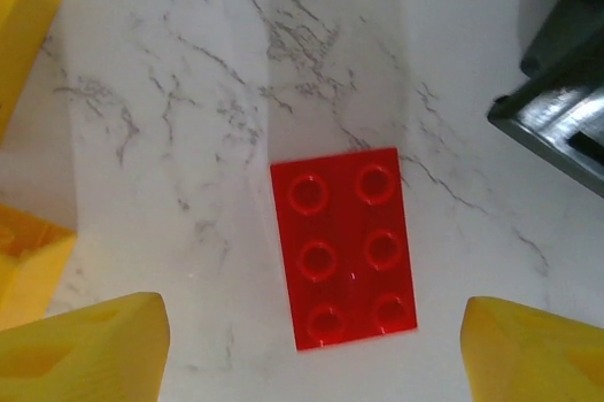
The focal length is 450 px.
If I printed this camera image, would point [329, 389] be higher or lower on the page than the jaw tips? Point [329, 389] is lower in the camera image.
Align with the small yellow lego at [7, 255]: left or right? Left, no doubt.
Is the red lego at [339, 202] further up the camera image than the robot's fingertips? Yes.
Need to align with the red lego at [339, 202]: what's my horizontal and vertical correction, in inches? 0.2 inches right and 0.6 inches up, then it's aligned.
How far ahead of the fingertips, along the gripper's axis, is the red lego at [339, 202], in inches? Approximately 0.9 inches.
